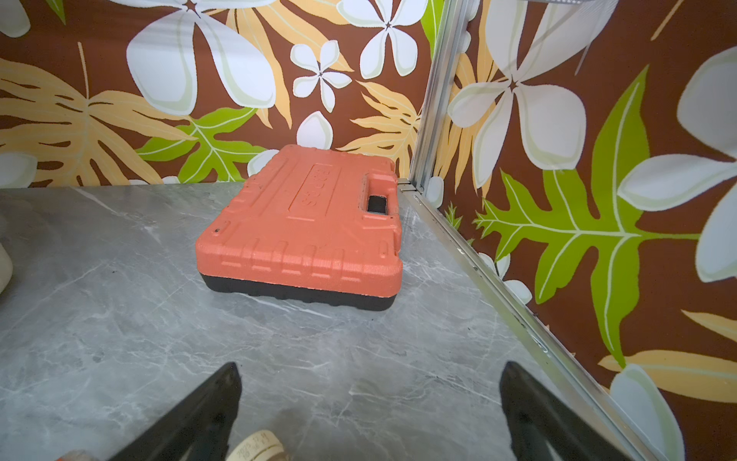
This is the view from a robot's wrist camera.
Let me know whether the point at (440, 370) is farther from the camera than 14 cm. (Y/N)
Y
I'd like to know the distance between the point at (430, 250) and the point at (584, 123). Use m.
0.205 m
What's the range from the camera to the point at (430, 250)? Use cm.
About 34.7 cm.
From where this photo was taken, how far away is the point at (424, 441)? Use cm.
About 17.8 cm from the camera.
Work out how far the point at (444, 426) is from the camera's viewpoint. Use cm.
That's 18.6 cm.
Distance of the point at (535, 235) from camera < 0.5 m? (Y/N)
Y
